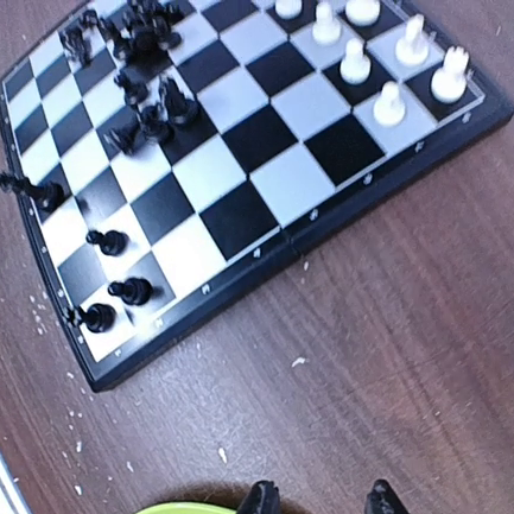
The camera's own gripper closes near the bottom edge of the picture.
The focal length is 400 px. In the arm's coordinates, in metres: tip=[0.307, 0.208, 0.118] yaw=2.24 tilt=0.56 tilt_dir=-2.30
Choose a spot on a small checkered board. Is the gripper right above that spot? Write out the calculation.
Small checkered board: at (286, 154)
Spot straight below the gripper: (343, 416)
Offset right in the image ≈ -0.025 m
Offset up in the image ≈ 0.132 m
Image right, in the arm's axes = (cos(yaw), sin(yaw)) = (cos(2.24), sin(2.24)) = (-0.620, 0.784)
Image up, in the arm's axes = (-sin(yaw), cos(yaw)) = (-0.784, -0.620)
Move = offset right * image right + offset up * image up = -0.025 * (-0.620, 0.784) + 0.132 * (-0.784, -0.620) = (-0.088, -0.101) m
Goal = tip + move = (0.307, 0.208) + (-0.088, -0.101) = (0.219, 0.107) m
Distance to move = sqrt((-0.088)^2 + (-0.101)^2) = 0.134 m
Lined up (within 0.02 m)? 0.134 >= 0.02, so no
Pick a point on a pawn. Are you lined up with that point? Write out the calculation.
Pawn: at (135, 291)
Spot straight below the gripper: (343, 416)
Offset right in the image ≈ -0.103 m
Offset up in the image ≈ 0.065 m
Image right, in the arm's axes = (cos(yaw), sin(yaw)) = (cos(2.24), sin(2.24)) = (-0.620, 0.784)
Image up, in the arm's axes = (-sin(yaw), cos(yaw)) = (-0.784, -0.620)
Move = offset right * image right + offset up * image up = -0.103 * (-0.620, 0.784) + 0.065 * (-0.784, -0.620) = (0.013, -0.121) m
Goal = tip + move = (0.307, 0.208) + (0.013, -0.121) = (0.320, 0.087) m
Distance to move = sqrt(0.013^2 + (-0.121)^2) = 0.122 m
Lined up (within 0.02 m)? 0.122 >= 0.02, so no
